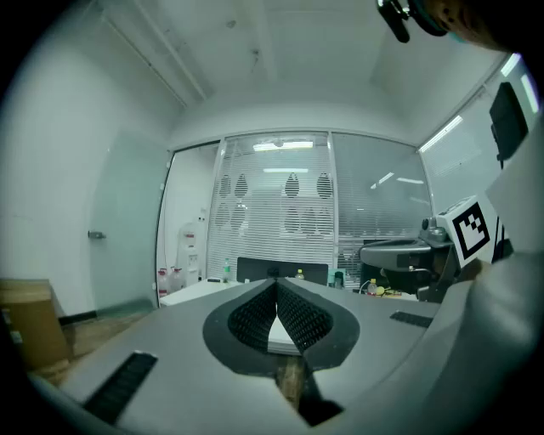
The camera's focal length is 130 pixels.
Depth of pixel (352, 158) from the viewer in inches? Return JSON. -> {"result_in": 44.2}
Depth of pixel (238, 246) from the viewer in inches? Return JSON. -> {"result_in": 46.6}
Depth of pixel (308, 212) from the viewer in inches? Return JSON. -> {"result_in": 45.4}
Depth of pixel (196, 169) from the viewer in inches? Return JSON. -> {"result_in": 71.3}
Depth of pixel (297, 172) from the viewer in inches? Return JSON. -> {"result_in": 48.2}
Depth of pixel (252, 245) from the viewer in inches? Return JSON. -> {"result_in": 46.1}
Tell me the distance from the viewpoint to pixel (274, 191). (in inches) Return JSON. -> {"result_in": 48.9}
